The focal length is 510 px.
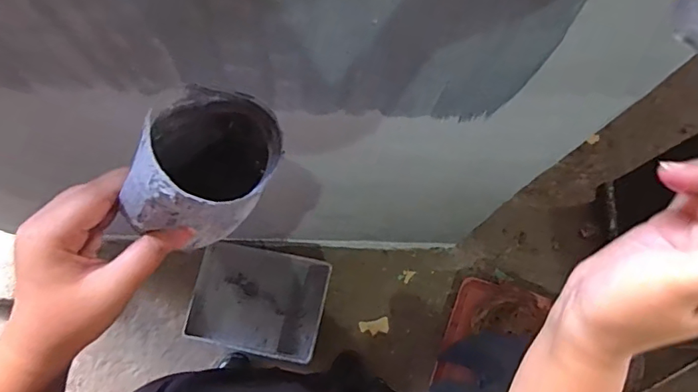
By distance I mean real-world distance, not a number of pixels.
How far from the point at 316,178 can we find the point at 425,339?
55.4 centimetres

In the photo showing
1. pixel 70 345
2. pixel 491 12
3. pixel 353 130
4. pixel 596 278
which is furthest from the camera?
pixel 353 130

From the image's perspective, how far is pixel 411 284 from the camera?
1.483 m

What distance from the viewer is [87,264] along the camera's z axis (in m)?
0.343

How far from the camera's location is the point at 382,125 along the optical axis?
143.8 centimetres

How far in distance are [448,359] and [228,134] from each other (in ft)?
4.180

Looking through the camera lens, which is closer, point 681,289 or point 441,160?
point 681,289

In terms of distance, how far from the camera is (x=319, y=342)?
56.93 inches

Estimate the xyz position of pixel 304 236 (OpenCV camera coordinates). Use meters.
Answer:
(-0.128, 0.120, 1.487)

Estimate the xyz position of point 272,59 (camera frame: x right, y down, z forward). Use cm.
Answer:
(-7.5, -13.5, 51.5)

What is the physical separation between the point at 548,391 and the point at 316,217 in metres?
1.184

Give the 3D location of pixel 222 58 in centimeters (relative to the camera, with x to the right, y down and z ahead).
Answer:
(-12.8, -13.9, 53.0)

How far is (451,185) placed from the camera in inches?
57.96

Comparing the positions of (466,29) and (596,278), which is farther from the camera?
(466,29)

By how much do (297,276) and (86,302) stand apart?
1.158 meters

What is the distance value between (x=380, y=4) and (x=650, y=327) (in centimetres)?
30.8

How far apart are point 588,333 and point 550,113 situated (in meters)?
1.198

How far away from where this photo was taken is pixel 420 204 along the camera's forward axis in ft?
4.895

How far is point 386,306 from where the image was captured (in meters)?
1.465

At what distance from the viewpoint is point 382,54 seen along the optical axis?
0.501 metres

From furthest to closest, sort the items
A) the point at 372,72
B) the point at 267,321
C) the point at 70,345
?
the point at 267,321 > the point at 372,72 > the point at 70,345

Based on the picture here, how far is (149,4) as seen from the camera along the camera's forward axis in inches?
17.26

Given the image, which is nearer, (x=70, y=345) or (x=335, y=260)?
(x=70, y=345)
